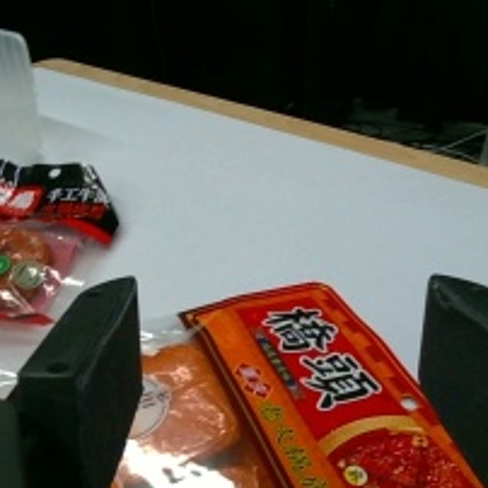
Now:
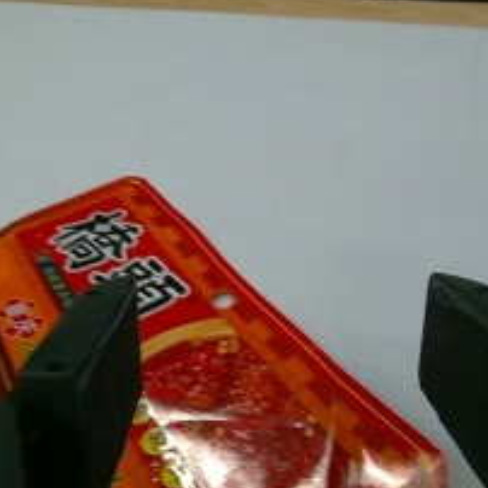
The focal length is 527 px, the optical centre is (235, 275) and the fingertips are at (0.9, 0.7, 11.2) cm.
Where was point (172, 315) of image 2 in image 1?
[370, 405]
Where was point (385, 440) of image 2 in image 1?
out of view
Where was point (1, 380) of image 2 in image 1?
[249, 426]
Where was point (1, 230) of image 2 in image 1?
[220, 303]
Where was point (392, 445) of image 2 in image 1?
out of view
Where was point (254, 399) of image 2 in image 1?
out of view
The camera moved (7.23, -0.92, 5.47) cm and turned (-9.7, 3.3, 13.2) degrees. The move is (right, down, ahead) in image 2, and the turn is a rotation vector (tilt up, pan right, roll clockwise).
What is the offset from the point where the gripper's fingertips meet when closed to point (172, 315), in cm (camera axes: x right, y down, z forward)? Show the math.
In image 1: (370, 405)
Lens distortion: small
Without the rotation = (370, 405) rotated by (9.7, -3.3, -13.2) degrees = (351, 284)
Disparity in x = 351 − 172 = 179 px
Pixels from centre = 351 − 235 = 116 px
Depth = (focal length × move right − pixels from centre × move ahead) ÷ disparity = (527 × 7.23 − 116 × 5.47) ÷ 179 = (3810.21 − 634.52) ÷ 179 = 3175.69 ÷ 179 = 17.7 cm
Right of the camera = (x − centre x) × depth ÷ focal length = (172 − 235) × 17.7 ÷ 527 = -2.1 cm
Down from the camera = (y − centre y) × depth ÷ focal length = (315 − 275) × 17.7 ÷ 527 = 1.3 cm
From the fingertips = (right, down, depth) − fingertips = (-2.1, 1.3, 17.7) − (0.9, 0.7, 11.2) = (-3.0, 0.6, 6.5) cm
Between the fingers? no
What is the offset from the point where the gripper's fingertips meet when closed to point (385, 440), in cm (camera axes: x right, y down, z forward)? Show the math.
In image 1: out of view, so can't triangulate
Estimated depth ≈ 13.5 cm
Right of the camera = (x − centre x) × depth ÷ focal length = (385 − 235) × 13.5 ÷ 527 = 3.8 cm
Down from the camera = (y − centre y) × depth ÷ focal length = (440 − 275) × 13.5 ÷ 527 = 4.2 cm
From the fingertips = (right, down, depth) − fingertips = (3.8, 4.2, 13.5) − (0.9, 0.7, 11.2) = (2.9, 3.5, 2.3) cm
Between the fingers? no
